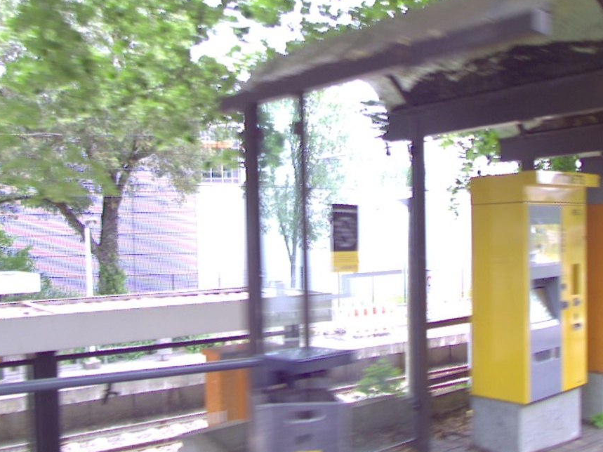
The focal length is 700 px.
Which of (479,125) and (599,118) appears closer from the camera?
(479,125)

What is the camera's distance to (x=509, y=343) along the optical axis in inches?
194

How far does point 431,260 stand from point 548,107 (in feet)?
4.41

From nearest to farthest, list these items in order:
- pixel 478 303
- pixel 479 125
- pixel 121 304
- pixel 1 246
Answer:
pixel 479 125 → pixel 478 303 → pixel 121 304 → pixel 1 246

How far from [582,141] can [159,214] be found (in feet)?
107

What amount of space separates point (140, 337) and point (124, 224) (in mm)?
29014

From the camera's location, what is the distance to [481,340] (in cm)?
511

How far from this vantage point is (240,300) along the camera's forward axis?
940 cm

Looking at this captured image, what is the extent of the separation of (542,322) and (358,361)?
1792 centimetres

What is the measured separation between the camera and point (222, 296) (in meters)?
11.0

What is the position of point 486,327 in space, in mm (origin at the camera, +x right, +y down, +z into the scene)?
(1341, 712, 5065)

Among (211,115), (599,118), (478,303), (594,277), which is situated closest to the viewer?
(478,303)

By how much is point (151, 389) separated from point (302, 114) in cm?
1507

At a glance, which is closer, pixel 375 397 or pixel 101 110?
pixel 101 110

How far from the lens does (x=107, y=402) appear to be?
57.9ft

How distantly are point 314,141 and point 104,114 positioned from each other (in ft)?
17.3

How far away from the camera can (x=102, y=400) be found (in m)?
17.6

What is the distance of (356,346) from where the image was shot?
2151cm

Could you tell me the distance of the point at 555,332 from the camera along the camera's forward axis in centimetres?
506

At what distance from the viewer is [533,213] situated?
16.0ft

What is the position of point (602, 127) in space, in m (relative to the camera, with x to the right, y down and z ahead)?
(2.31, -0.72, 5.49)

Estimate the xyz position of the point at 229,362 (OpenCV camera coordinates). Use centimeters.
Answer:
(-99, 182, 955)
